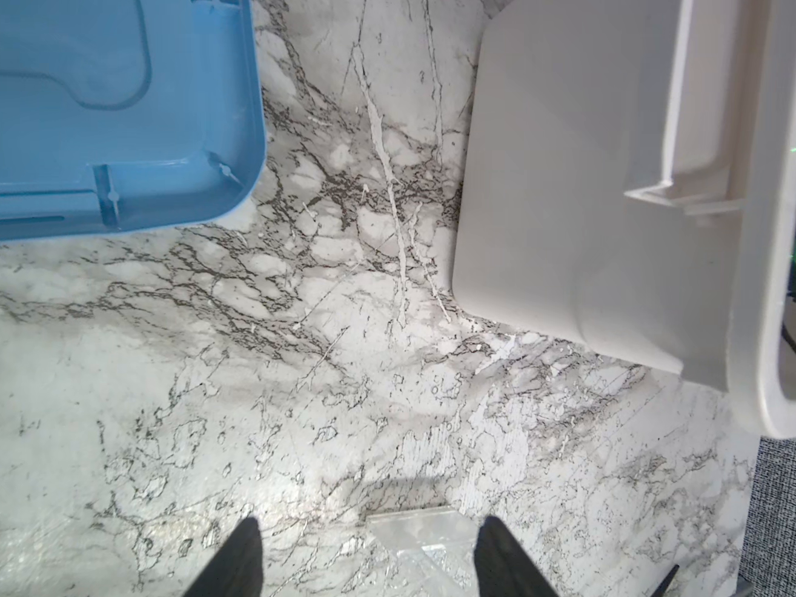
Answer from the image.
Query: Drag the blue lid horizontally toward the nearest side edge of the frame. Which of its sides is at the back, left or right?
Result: right
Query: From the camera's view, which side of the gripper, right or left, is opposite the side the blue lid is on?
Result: right
